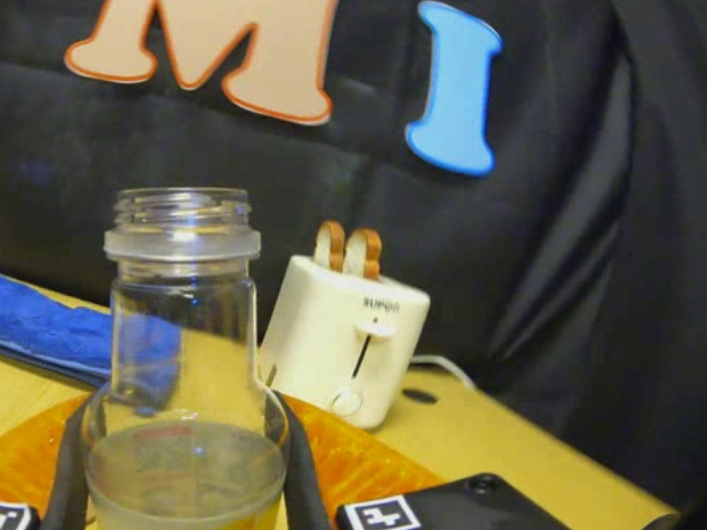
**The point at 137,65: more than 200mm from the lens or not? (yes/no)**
yes

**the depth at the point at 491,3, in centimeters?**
62.0cm

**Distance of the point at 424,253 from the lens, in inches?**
25.0in

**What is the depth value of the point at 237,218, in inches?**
4.0in

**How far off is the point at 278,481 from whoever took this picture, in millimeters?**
107mm

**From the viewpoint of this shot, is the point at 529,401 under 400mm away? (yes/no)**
no

